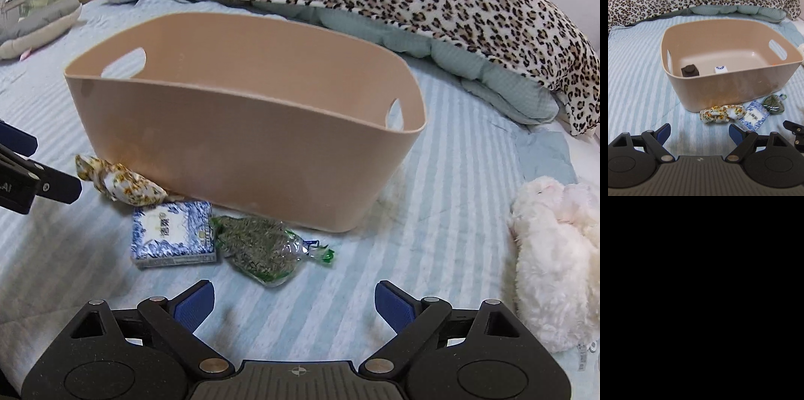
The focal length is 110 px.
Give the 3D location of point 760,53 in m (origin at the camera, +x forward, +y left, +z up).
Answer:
(0.327, -0.184, 0.148)

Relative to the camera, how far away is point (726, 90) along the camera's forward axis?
0.553 ft

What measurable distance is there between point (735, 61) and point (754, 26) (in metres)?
0.135

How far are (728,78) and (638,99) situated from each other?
0.218 metres

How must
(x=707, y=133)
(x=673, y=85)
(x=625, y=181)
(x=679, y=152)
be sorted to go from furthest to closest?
(x=707, y=133) > (x=679, y=152) > (x=673, y=85) > (x=625, y=181)

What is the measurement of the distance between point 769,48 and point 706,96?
0.879ft

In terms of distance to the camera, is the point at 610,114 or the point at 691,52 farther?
the point at 691,52

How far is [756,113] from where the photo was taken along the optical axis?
8.12 inches

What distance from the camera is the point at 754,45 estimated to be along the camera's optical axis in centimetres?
32.5

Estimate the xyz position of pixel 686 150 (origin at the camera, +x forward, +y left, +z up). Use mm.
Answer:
(188, 34, -95)

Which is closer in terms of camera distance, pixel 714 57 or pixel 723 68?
pixel 723 68

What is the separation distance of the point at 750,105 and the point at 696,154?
0.454ft

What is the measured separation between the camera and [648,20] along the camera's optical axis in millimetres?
502

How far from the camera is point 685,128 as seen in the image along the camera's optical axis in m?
0.210

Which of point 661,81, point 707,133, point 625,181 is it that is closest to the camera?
point 625,181

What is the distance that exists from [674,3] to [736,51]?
1.557 ft

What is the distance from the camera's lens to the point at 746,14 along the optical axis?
597mm

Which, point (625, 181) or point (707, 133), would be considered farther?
point (707, 133)

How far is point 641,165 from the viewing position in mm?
47

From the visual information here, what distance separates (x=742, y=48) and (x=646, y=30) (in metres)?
0.478

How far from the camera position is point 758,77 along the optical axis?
157mm

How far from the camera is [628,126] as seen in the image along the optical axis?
20.3 cm

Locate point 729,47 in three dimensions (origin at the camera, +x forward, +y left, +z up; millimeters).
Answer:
(325, -75, 157)
